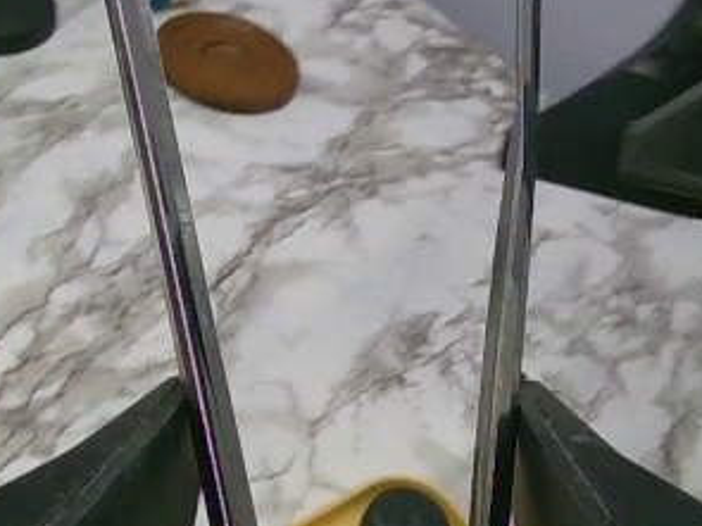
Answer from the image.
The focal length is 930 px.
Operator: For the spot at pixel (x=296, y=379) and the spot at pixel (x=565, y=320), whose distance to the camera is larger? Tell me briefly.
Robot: I think the spot at pixel (x=565, y=320).
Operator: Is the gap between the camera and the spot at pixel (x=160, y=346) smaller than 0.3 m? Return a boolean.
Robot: false
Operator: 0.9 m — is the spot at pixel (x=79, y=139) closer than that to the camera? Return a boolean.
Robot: true
